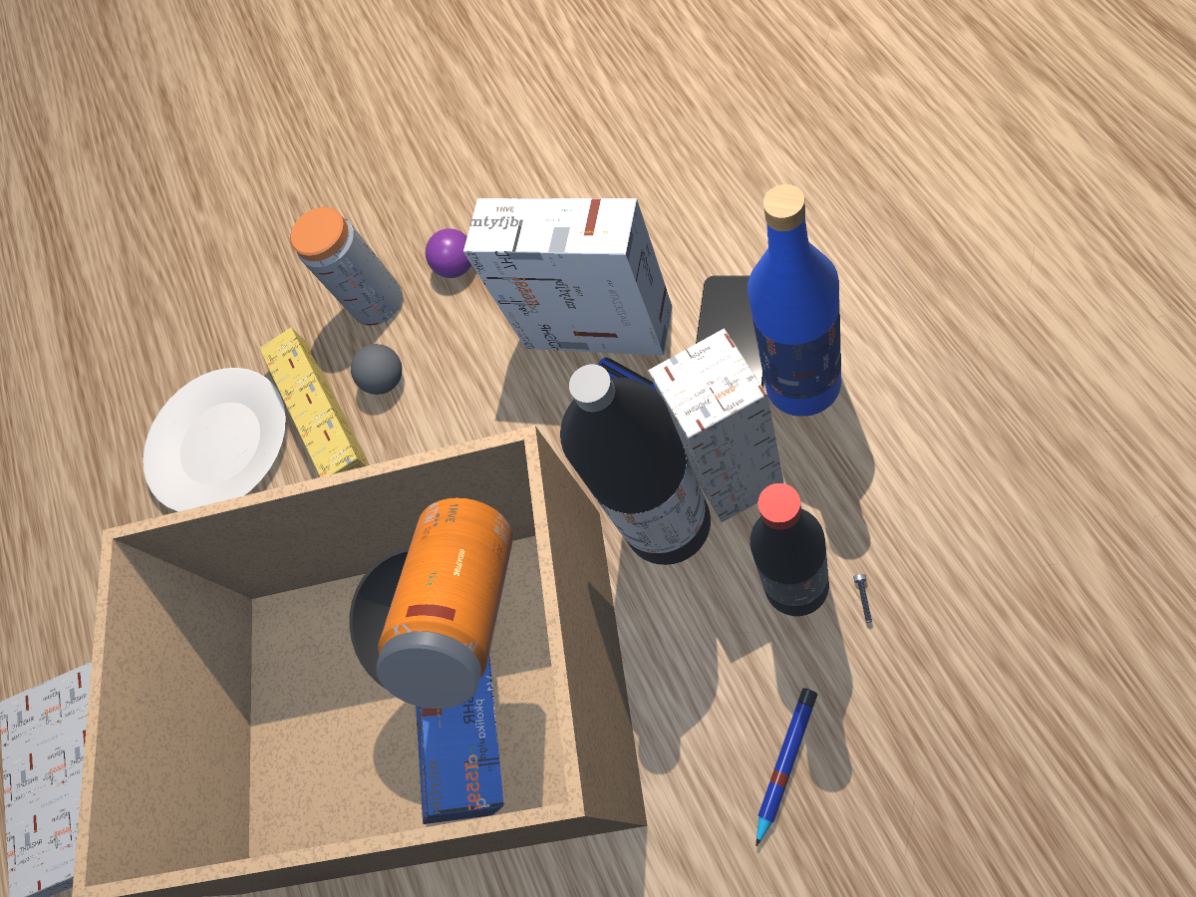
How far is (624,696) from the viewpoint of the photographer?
2.878ft

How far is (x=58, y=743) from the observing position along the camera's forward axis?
978mm

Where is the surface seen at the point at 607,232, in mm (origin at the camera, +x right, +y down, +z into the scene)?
(9, -196, 864)

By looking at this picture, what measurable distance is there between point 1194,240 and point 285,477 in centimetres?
97.7

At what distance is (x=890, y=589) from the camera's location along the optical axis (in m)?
0.872

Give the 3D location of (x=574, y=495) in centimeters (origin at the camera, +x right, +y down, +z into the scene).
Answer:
(-2.1, 4.3, 86.6)

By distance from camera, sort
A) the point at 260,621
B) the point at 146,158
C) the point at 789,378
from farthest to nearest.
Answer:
the point at 146,158, the point at 260,621, the point at 789,378

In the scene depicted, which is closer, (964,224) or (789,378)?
(789,378)

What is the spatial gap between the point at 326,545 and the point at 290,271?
0.441 m

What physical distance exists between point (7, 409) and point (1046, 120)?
1291 millimetres

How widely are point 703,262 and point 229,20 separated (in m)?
0.873

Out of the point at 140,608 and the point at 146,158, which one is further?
the point at 146,158

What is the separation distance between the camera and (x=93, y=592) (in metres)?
1.083

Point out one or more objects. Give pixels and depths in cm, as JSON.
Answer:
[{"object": "bottle", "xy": [635, 464], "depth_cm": 71.7}, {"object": "box", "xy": [722, 422], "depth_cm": 74.9}]

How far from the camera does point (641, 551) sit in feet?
2.979

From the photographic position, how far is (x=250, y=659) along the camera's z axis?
39.23 inches

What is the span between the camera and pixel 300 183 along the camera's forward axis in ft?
4.113

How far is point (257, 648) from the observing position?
100.1 cm
